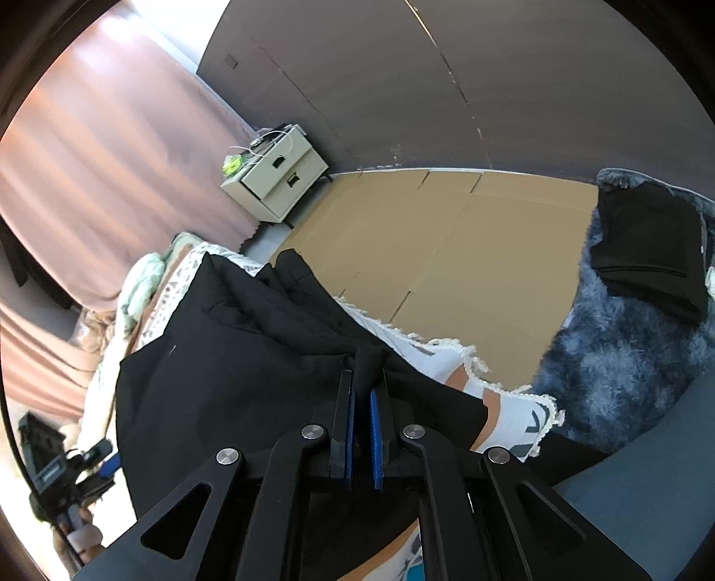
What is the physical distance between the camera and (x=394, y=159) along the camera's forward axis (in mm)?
1058

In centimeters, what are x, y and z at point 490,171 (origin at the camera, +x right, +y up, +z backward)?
(44.2, 47.7, -79.3)

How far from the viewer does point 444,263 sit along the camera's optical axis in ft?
2.43

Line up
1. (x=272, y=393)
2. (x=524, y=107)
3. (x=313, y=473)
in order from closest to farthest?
(x=313, y=473), (x=272, y=393), (x=524, y=107)

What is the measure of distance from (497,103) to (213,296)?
2.705ft

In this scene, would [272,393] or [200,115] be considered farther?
[200,115]

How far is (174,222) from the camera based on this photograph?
123.1 centimetres

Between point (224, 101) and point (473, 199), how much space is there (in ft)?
5.00

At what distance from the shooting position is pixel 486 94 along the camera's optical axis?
53.2cm

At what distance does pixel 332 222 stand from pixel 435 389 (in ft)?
3.76

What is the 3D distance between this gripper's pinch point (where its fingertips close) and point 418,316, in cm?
60.1

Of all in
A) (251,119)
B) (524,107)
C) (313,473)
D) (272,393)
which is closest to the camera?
(313,473)

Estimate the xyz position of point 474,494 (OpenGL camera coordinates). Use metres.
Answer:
(0.032, -0.053, -0.062)

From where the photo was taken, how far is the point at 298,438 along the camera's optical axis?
72 mm

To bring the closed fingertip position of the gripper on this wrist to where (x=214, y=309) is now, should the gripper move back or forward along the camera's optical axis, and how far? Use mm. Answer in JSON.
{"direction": "forward", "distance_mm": 41}

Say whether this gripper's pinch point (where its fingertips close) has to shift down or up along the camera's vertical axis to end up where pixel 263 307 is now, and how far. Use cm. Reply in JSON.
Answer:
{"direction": "up", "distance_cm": 3.8}

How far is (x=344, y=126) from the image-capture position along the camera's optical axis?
1.01 meters

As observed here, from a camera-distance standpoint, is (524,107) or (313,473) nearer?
(313,473)

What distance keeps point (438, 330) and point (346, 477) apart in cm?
62.4

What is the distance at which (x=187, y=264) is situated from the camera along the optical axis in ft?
2.28

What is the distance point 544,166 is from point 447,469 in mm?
910

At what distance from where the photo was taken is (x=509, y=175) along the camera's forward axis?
737mm

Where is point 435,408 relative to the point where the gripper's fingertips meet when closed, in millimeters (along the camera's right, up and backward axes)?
(34, -11, 4)

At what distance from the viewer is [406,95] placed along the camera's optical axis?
0.70 meters

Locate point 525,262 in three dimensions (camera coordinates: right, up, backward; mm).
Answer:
(404, 119, -592)

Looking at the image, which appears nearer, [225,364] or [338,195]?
[225,364]

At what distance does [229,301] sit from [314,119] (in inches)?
49.25
